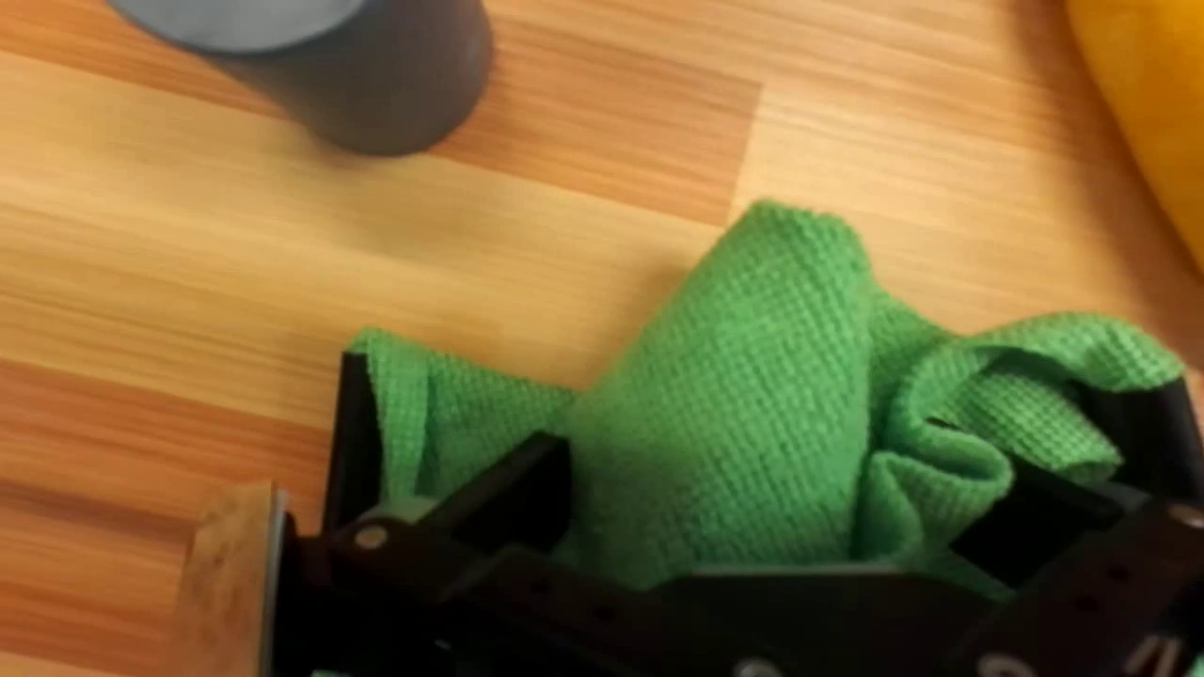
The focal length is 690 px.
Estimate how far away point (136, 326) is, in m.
0.162
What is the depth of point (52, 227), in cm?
16.0
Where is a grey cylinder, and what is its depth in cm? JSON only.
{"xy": [370, 67], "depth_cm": 11.6}
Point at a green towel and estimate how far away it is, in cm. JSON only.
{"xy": [792, 429], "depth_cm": 11.8}
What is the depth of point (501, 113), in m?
0.162
